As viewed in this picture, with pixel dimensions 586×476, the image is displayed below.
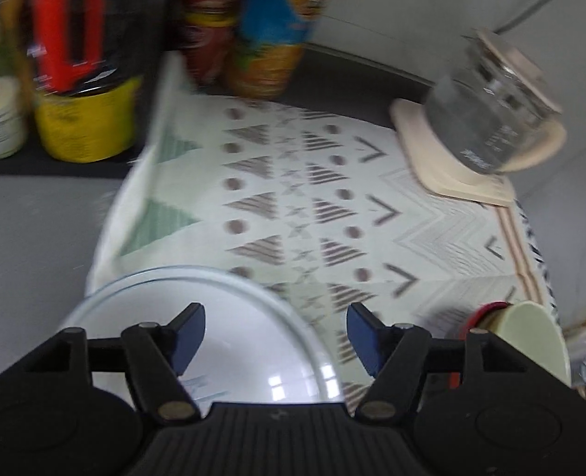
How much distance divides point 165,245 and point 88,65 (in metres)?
0.16

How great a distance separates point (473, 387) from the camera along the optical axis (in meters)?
0.06

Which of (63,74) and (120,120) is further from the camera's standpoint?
(120,120)

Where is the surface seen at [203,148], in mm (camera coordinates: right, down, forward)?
(-89, -90, 328)

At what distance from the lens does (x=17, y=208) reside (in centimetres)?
23.5

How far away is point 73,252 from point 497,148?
46.4 centimetres

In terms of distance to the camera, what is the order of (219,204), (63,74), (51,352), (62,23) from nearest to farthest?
1. (51,352)
2. (62,23)
3. (63,74)
4. (219,204)

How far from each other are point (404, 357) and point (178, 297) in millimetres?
190

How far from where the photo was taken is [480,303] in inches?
14.77

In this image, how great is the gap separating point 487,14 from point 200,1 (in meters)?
0.41

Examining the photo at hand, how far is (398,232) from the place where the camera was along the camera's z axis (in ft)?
1.23

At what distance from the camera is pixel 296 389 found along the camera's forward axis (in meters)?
0.24

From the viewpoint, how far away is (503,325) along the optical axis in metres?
0.22

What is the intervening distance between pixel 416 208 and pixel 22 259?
41.9cm

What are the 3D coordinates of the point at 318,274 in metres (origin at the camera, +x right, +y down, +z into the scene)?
(0.023, 0.033, 0.313)

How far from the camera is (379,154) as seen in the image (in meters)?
0.41

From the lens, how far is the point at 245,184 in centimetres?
32.8

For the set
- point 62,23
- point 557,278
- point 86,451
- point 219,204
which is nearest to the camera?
point 86,451

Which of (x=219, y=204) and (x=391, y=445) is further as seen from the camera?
(x=219, y=204)

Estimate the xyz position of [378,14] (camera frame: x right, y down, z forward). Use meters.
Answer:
(0.118, -0.296, 0.381)

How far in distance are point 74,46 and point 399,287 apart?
1.164 feet

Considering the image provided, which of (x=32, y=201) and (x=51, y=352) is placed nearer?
(x=51, y=352)

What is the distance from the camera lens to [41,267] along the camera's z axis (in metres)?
0.23
